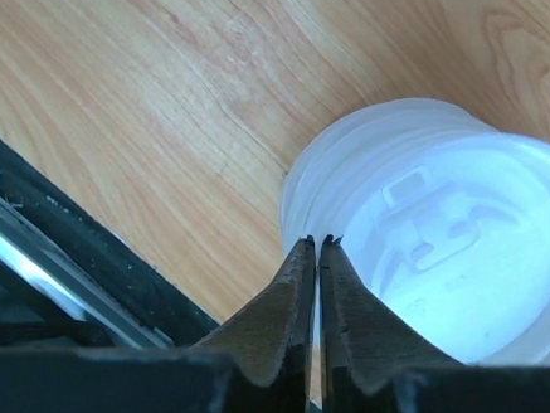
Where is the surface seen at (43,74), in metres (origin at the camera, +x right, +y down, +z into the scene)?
(-0.089, -0.051, 0.217)

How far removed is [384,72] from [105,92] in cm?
10.9

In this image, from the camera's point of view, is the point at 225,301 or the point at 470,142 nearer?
the point at 470,142

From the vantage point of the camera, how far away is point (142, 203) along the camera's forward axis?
0.754ft

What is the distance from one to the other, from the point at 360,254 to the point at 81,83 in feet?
0.430

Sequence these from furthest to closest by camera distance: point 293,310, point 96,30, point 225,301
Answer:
point 225,301 → point 96,30 → point 293,310

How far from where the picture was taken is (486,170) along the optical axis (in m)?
0.155

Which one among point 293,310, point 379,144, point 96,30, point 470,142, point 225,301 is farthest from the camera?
point 225,301

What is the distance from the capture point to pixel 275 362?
7.4cm

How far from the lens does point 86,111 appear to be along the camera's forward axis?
22.0 centimetres

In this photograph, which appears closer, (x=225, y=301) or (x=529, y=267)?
(x=529, y=267)

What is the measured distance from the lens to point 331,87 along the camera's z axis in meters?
0.206

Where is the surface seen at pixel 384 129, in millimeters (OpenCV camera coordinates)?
(39, -28, 190)

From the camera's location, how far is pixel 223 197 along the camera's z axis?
225mm

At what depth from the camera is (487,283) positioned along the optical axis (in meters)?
0.165

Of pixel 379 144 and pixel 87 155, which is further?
pixel 87 155

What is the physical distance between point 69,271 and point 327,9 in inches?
6.38

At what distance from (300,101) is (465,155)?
0.076 m

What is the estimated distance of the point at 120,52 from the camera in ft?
0.693

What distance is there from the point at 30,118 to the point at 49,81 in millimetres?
18

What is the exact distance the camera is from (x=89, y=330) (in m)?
0.251

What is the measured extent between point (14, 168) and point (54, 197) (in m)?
0.021

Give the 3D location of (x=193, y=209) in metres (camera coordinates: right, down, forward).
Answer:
(-0.033, 0.001, 0.228)
